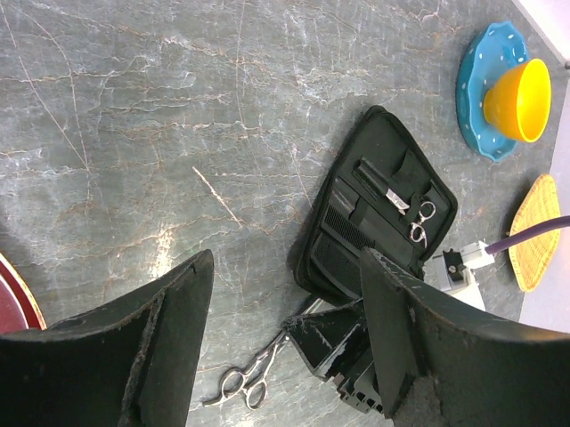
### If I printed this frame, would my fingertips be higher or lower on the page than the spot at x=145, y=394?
The fingertips are higher in the frame.

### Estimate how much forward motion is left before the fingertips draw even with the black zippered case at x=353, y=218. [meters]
Approximately 0.160 m.

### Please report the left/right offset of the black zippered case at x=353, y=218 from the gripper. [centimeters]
7.1 cm right, approximately.

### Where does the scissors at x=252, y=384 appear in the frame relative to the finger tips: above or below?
The scissors at x=252, y=384 appears below the finger tips in the frame.

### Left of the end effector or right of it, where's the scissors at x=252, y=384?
Easy: left.

